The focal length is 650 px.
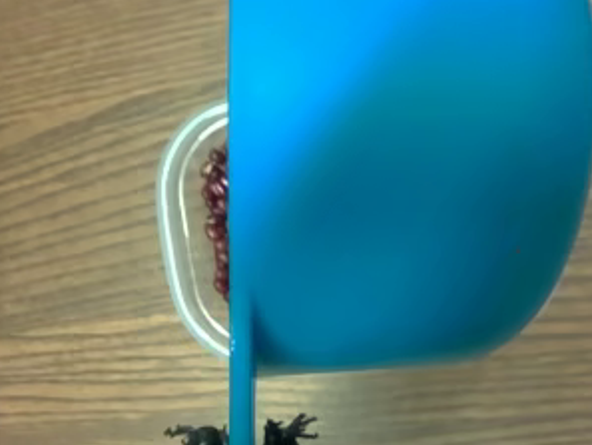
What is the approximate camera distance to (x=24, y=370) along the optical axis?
0.36 meters

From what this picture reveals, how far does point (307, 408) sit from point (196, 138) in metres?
0.15

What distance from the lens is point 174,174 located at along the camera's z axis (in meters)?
0.27

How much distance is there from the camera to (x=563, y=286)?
31.5cm

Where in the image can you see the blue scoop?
(413, 130)

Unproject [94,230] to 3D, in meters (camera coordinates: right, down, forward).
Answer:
(-0.111, 0.004, 0.349)

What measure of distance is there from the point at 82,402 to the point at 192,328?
12.7 centimetres

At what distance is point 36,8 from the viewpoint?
352mm

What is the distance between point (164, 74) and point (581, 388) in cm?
26.1

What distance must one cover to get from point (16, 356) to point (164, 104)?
16.5cm

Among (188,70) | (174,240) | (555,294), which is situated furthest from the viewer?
(188,70)

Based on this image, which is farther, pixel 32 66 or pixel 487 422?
pixel 32 66

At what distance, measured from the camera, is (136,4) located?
0.34 metres

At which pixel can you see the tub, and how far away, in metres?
[170, 230], 0.268 metres

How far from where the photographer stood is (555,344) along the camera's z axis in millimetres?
316

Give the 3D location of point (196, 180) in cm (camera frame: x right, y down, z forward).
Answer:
(-4.4, -1.8, 28.5)

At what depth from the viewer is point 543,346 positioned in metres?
0.32

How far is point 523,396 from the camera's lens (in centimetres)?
31.9

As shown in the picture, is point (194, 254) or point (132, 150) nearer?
point (194, 254)
